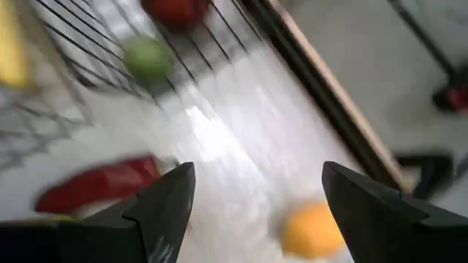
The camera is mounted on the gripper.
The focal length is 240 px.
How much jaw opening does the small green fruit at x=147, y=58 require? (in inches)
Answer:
Best guess: 1.9 inches.
